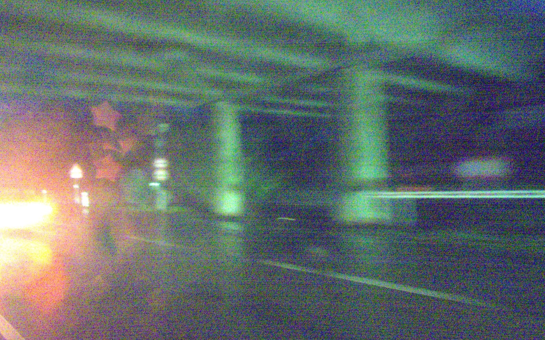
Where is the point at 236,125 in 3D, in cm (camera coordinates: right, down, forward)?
(-176, -207, 1617)

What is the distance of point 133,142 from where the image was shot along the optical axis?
32912 mm

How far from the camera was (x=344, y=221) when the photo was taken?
38.7ft

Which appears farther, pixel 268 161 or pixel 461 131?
pixel 268 161

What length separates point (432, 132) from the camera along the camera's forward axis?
20.6 m

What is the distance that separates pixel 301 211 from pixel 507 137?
34.4 feet

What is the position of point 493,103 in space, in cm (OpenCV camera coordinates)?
(1211, -356, 1889)

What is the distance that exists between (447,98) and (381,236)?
14.3 m

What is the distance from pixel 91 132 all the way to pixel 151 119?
11305 mm

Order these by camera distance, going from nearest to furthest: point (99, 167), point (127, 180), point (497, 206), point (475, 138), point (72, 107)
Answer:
point (497, 206)
point (475, 138)
point (127, 180)
point (99, 167)
point (72, 107)

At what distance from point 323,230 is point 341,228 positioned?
911mm

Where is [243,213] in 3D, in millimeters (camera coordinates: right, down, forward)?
(-1452, 2111, 16370)

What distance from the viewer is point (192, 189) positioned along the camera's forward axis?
2339 centimetres

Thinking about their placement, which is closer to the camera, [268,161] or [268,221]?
[268,221]

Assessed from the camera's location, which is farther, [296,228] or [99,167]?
[99,167]

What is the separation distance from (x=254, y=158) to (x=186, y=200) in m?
5.87

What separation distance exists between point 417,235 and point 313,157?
1489 centimetres

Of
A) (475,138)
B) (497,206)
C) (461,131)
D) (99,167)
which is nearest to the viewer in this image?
(497,206)

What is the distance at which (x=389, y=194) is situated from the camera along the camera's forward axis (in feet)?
32.9

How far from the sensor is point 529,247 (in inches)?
296

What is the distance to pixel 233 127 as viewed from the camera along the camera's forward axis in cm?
1584

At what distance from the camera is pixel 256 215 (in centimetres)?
1562

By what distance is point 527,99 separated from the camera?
18442 millimetres
